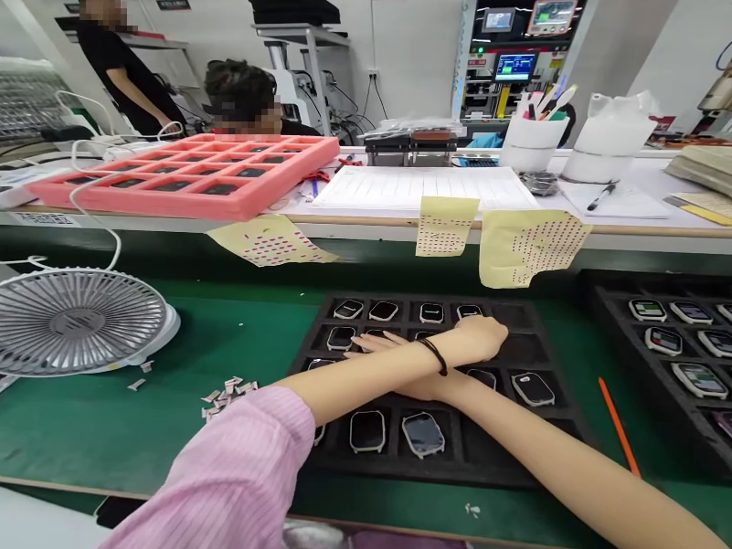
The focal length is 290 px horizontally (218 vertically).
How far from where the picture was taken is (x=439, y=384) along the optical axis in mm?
327

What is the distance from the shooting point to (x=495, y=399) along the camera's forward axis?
12.15 inches

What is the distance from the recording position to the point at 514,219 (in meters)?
0.321

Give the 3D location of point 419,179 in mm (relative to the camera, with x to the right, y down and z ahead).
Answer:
(86, -199, 448)

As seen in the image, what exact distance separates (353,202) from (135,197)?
0.877ft

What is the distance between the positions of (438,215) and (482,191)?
4.70 inches

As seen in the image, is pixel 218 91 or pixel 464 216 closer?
pixel 464 216

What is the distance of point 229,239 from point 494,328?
403 millimetres

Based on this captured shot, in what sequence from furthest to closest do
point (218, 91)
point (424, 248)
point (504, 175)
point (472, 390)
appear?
1. point (218, 91)
2. point (504, 175)
3. point (424, 248)
4. point (472, 390)

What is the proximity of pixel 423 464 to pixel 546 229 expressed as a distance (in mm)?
363

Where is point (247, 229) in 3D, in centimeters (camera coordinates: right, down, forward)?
(-16.2, -8.4, 42.5)

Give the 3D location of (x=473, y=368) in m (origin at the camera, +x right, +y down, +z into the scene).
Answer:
(0.148, 0.170, 0.388)

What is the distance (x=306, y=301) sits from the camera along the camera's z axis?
1.798 ft

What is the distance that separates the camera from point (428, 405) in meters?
0.345

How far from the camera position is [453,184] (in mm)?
428

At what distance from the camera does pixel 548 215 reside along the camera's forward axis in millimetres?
307

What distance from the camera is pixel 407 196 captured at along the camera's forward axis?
405mm

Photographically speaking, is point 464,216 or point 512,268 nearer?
point 464,216

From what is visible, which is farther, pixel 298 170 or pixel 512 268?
pixel 298 170

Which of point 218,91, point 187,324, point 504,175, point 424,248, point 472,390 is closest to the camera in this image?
point 472,390

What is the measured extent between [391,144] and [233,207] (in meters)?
0.321

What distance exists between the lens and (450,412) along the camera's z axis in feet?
1.104

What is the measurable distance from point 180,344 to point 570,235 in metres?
0.602
